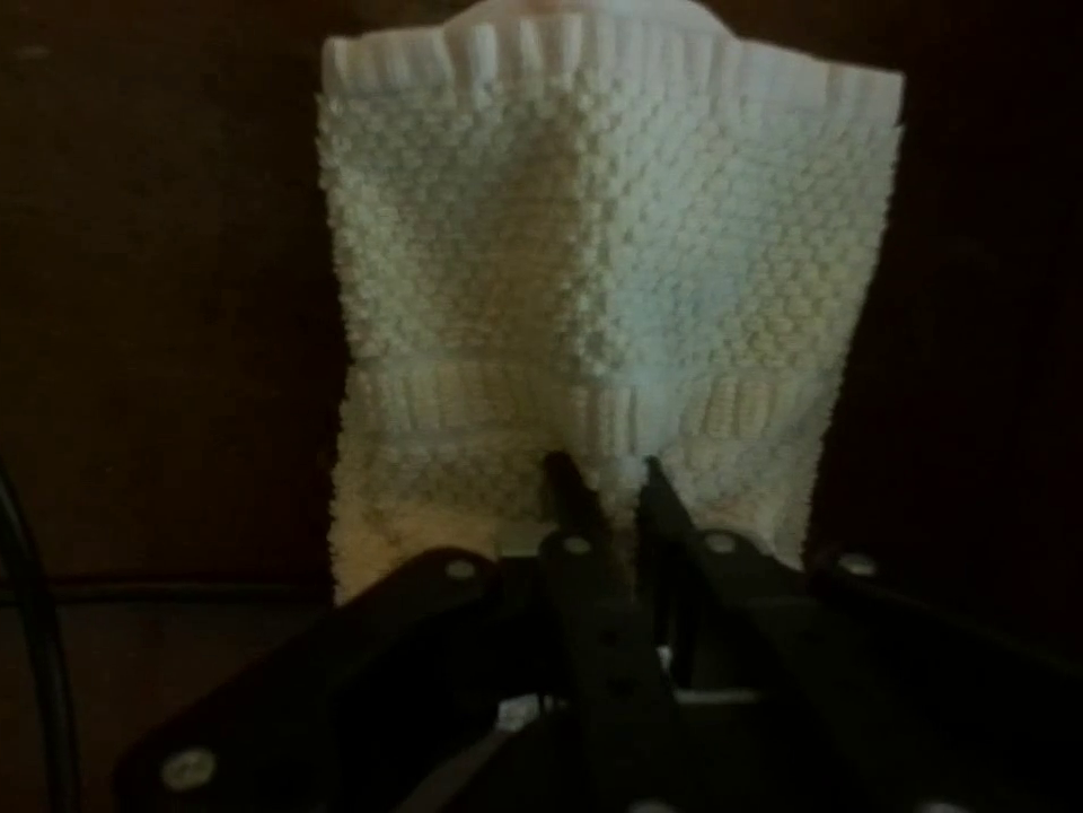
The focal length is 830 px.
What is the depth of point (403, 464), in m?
0.17
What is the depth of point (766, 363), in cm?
16.4
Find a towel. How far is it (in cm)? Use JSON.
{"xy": [609, 261], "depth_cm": 14.7}
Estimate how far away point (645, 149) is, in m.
0.15
